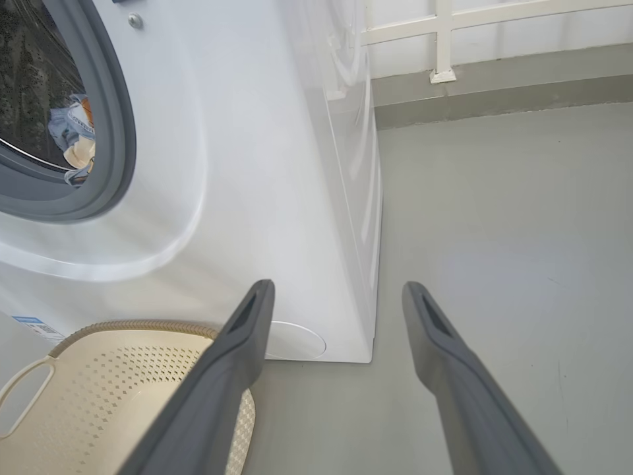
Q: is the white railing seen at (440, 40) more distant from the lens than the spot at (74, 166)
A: yes
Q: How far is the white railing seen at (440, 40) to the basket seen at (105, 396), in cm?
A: 104.5 centimeters
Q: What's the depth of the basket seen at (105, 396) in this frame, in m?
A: 0.483 meters
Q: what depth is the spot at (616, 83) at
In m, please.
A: 0.708 meters
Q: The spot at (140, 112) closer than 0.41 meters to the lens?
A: yes
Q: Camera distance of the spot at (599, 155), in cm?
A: 61.8 centimeters
